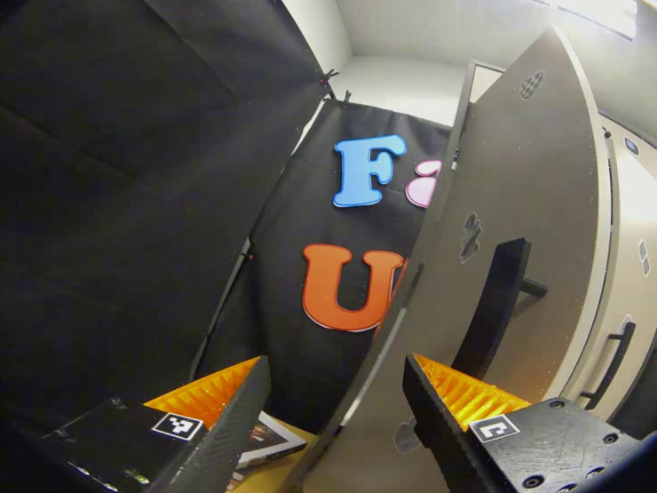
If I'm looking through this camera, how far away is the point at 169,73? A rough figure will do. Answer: It's about 41 centimetres away.
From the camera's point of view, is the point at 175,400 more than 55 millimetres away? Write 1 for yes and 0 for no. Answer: 1
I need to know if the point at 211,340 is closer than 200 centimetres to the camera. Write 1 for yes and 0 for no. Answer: 1
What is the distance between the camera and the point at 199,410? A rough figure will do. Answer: Roughly 9 centimetres.
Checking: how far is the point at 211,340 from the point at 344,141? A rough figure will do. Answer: ~90 centimetres
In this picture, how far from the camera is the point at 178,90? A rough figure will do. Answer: That's 46 centimetres.
